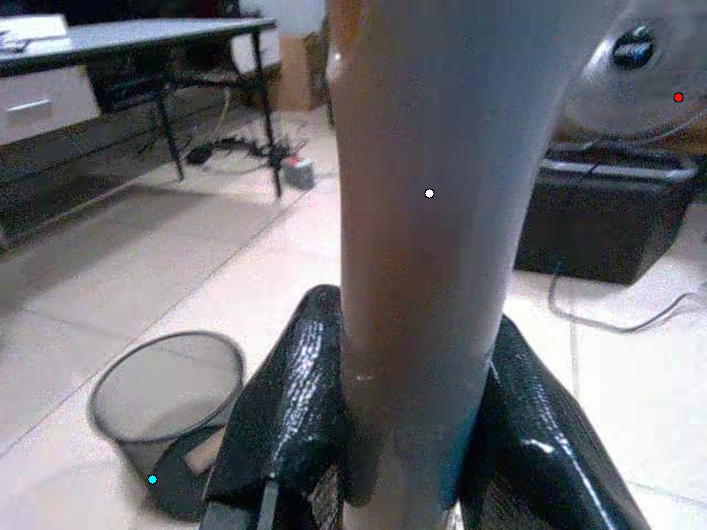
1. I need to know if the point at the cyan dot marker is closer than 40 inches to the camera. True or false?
True.
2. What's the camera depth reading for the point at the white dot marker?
About 2.1 inches.
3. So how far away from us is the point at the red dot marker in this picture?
About 40.0 inches.
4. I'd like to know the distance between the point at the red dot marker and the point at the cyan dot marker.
About 52.3 inches.
